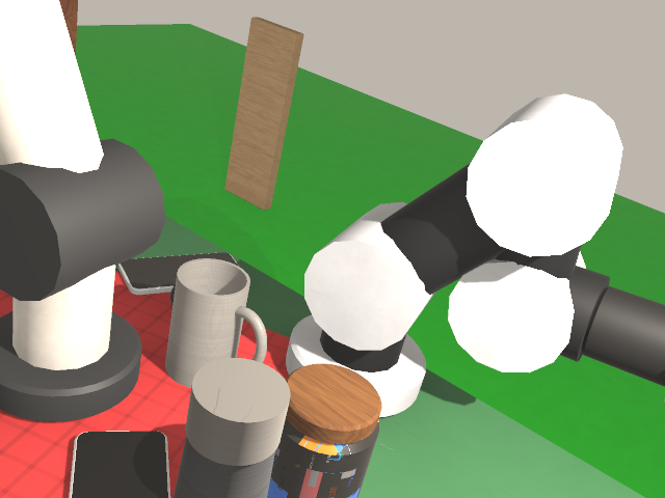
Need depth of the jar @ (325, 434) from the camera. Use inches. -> 17.5
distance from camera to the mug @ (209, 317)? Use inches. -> 24.5
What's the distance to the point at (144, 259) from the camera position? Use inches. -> 32.6
